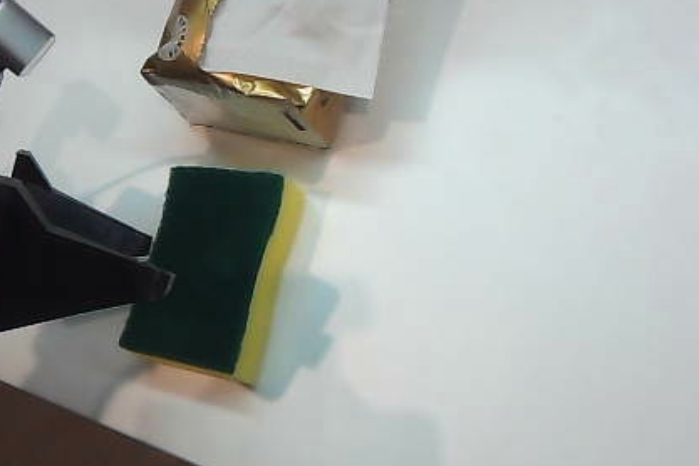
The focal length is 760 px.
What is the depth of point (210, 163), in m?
0.44
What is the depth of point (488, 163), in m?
0.36
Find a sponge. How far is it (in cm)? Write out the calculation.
Position in the image: (212, 272)
Opposite edges: (187, 366), (244, 171)
Span in pixels = sqrt((244 - 187)^2 + (366 - 171)^2) = 203 px
Actual span ≈ 10.2 cm
Depth = focal length * actual span / span in pixels = 760 * 10.2 / 203 = 38.2 cm
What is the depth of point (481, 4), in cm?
39.1
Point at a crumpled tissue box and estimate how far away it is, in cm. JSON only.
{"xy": [279, 12], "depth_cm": 37.1}
